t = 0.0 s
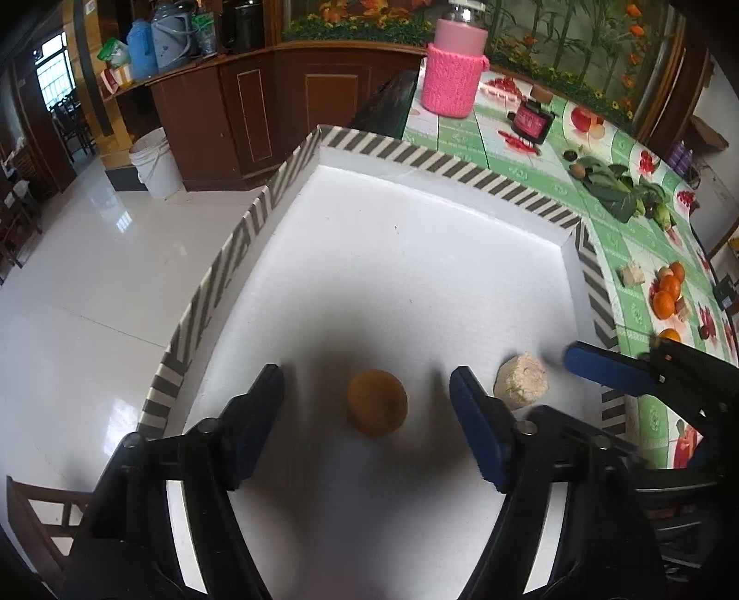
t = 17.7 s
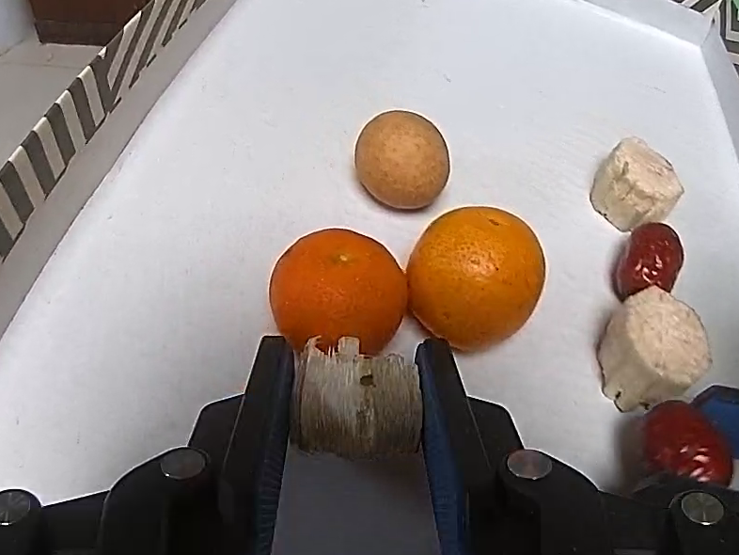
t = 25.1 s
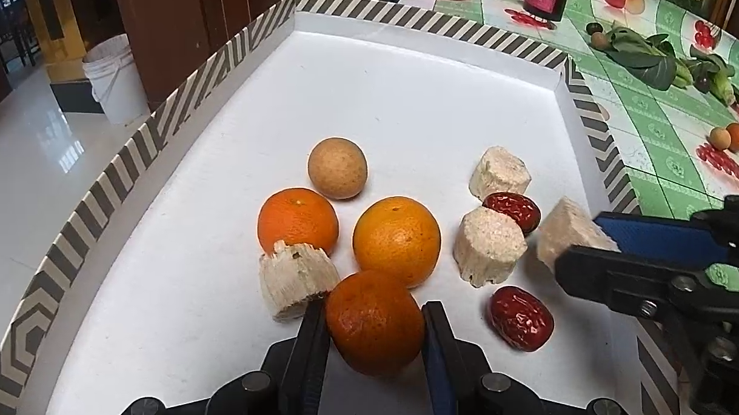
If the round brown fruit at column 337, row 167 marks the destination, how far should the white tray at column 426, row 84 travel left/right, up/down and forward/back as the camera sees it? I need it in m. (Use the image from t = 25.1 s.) left 0.050 m, down 0.072 m, back 0.087 m
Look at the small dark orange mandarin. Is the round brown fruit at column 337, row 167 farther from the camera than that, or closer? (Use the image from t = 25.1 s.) farther
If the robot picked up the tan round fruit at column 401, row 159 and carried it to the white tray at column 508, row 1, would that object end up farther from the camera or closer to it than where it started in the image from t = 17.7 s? farther
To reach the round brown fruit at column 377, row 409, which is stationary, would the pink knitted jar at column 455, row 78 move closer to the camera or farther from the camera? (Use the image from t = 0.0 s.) closer
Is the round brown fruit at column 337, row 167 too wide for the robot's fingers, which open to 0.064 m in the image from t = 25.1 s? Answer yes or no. no
